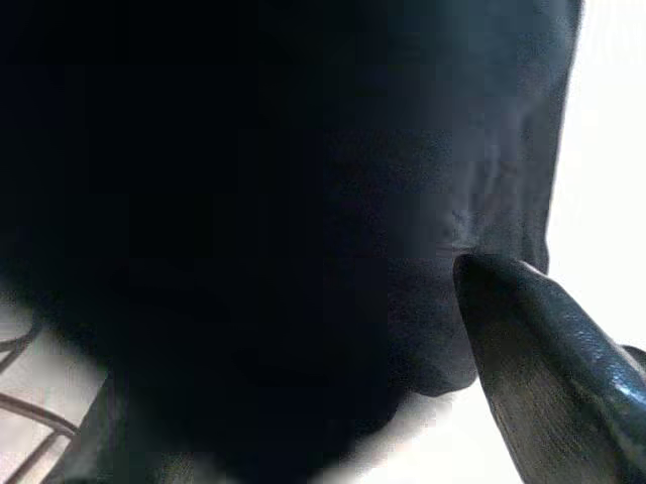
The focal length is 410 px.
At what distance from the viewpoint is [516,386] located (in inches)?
2.71

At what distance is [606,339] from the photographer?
2.28 inches

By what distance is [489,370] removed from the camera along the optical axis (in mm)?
83

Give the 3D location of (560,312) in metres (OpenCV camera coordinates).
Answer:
(0.036, 0.011, 0.062)

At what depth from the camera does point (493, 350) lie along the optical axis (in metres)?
0.078

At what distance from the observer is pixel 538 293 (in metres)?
0.068

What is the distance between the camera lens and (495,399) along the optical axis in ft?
0.267

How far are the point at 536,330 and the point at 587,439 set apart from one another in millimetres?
16

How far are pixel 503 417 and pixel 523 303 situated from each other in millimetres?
26

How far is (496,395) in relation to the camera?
0.264 ft

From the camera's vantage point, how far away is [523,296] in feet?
0.228

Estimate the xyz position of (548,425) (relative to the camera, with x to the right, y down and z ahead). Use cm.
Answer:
(3.4, 2.8, 6.1)

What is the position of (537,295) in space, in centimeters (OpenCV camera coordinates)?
(3.5, 0.9, 6.7)

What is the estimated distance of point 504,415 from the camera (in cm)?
7.7
